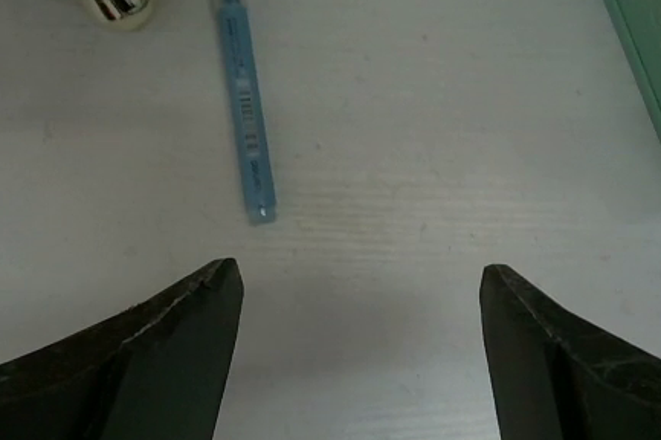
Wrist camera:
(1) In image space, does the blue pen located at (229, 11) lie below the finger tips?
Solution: no
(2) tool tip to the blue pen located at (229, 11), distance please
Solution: 5 inches
